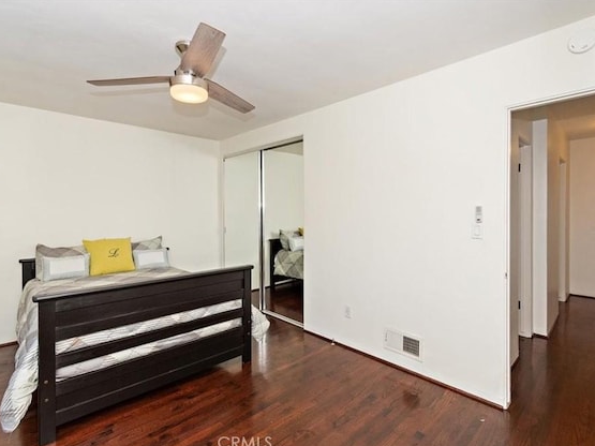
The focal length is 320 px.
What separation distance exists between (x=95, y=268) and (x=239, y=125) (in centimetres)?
235

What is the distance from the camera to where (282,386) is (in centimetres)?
251

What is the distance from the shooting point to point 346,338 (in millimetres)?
3276

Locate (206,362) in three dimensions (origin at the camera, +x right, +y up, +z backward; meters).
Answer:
(-0.74, -1.14, -2.59)

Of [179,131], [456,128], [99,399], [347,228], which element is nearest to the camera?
[99,399]

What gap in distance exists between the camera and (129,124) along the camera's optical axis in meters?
4.11

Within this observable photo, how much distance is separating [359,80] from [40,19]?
2.23 metres

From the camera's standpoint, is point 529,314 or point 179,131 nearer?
point 529,314

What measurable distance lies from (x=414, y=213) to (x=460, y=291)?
0.71m

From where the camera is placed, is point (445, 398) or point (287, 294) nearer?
point (445, 398)

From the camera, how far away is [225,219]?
5.01 metres

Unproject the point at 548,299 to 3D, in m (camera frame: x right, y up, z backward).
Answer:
(2.73, -0.84, -3.49)

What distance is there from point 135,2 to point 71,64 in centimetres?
111

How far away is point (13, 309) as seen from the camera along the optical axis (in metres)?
3.40

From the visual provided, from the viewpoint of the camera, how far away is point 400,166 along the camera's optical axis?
2.81 m

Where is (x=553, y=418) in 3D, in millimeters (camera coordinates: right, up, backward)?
(1688, -1290, -2110)

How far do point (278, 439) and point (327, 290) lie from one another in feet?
5.62

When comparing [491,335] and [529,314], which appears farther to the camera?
[529,314]

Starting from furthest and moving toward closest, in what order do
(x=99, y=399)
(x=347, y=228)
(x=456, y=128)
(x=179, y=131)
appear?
(x=179, y=131) > (x=347, y=228) > (x=456, y=128) > (x=99, y=399)

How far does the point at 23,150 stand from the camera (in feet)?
11.2

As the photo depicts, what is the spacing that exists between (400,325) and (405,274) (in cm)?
46

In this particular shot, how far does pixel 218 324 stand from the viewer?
2676 mm

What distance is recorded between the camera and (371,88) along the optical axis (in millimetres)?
2930
